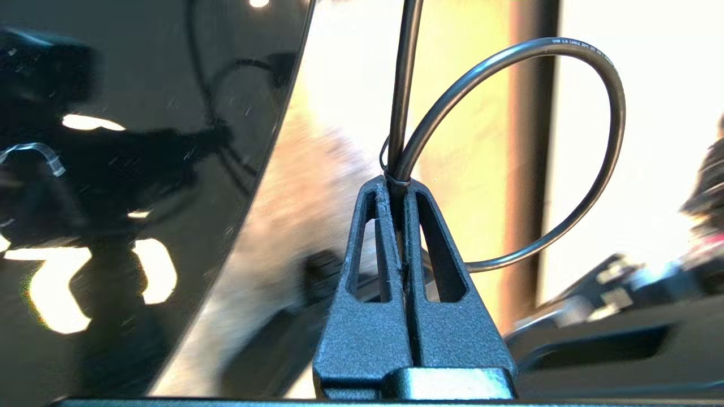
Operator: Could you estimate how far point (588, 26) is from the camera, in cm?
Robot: 87.5 cm
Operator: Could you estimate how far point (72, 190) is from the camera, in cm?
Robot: 13.4 cm
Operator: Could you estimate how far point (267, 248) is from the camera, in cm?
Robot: 67.9 cm
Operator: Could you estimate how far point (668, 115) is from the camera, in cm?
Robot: 82.9 cm
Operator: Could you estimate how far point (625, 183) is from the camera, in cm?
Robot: 95.9 cm
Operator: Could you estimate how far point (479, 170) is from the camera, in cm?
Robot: 109.4 cm
